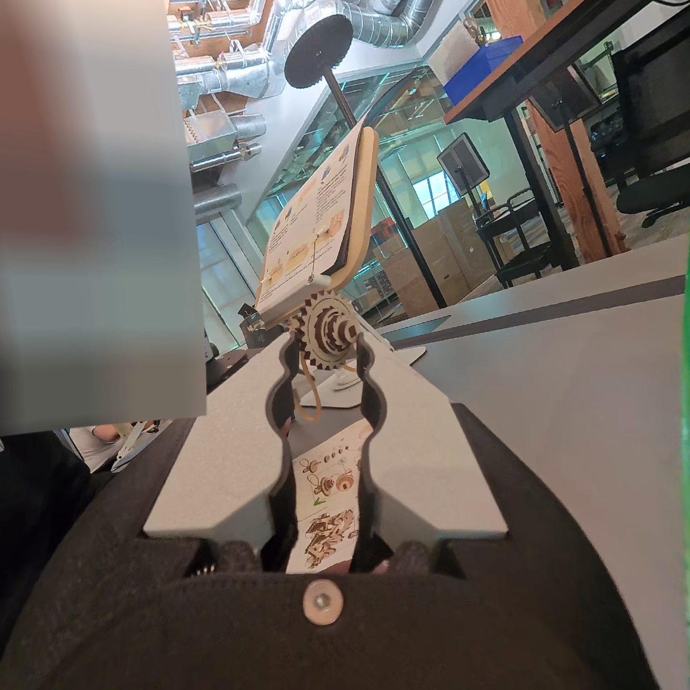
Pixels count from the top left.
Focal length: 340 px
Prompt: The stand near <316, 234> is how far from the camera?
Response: The stand near <316, 234> sits about 519 mm away.

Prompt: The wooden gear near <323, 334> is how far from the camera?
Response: The wooden gear near <323, 334> sits about 140 mm away.

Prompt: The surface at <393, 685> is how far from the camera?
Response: The surface at <393, 685> sits about 39 mm away.

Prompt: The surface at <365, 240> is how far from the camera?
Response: The surface at <365, 240> sits about 416 mm away.

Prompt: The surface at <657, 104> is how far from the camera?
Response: The surface at <657, 104> sits about 1636 mm away.

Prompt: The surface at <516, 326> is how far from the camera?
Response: The surface at <516, 326> sits about 436 mm away.

